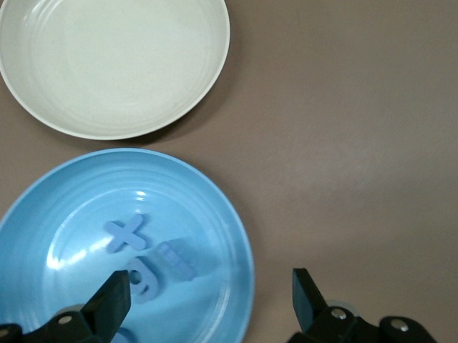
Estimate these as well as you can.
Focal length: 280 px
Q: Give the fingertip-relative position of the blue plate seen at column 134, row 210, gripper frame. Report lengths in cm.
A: left 7.0 centimetres, up 1.9 centimetres, forward 7.3 centimetres
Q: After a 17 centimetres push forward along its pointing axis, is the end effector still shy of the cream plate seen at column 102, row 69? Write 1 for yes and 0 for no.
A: 0
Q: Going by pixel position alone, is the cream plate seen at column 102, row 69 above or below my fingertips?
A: above
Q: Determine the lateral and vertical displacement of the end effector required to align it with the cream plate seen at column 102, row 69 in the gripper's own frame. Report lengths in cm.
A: left 10.7 centimetres, up 14.4 centimetres
